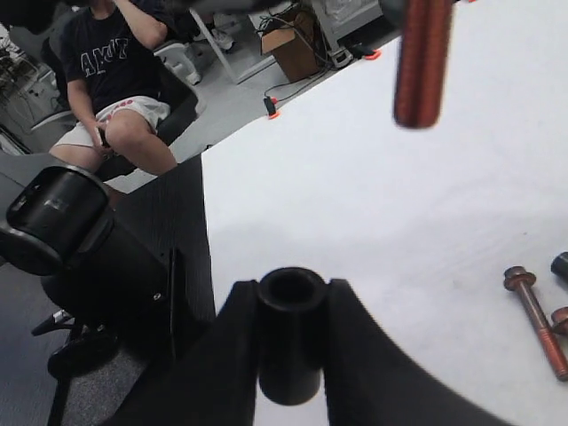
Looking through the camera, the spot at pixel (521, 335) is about 0.28 m away.
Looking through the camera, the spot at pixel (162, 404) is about 0.07 m away.
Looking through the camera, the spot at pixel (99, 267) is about 0.43 m away.
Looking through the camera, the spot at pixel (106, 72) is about 1.78 m away.
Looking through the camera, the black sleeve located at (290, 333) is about 0.10 m away.
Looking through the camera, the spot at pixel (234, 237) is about 0.49 m away.
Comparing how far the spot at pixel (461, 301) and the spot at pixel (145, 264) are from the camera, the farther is the spot at pixel (145, 264).
